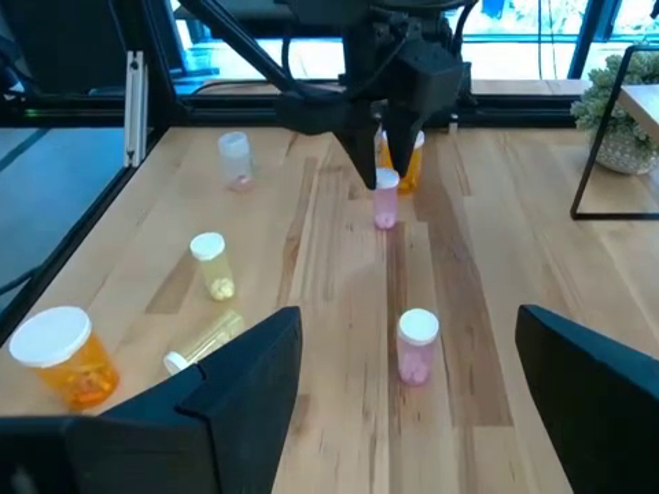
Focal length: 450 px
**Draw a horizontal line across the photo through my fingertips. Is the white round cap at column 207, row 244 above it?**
Yes.

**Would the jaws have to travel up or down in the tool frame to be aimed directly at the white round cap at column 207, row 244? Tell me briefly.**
It's down in the gripper's frame.

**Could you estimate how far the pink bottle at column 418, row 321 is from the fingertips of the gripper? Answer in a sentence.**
Right now, the pink bottle at column 418, row 321 is 0.196 m from the gripper tips.

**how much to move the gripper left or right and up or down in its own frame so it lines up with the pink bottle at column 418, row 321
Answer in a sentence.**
Move the gripper 0.019 m to the right and 0.097 m down.

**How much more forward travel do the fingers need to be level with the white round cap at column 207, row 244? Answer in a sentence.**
Depth-wise, along the approach, the white round cap at column 207, row 244 lies in front of the fingers by 0.244 m.

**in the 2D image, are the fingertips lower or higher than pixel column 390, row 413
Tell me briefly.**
In the 2D image, the fingertips appear higher than pixel column 390, row 413.

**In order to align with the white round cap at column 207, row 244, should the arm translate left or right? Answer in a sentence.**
To center on the white round cap at column 207, row 244, the arm must translate left.

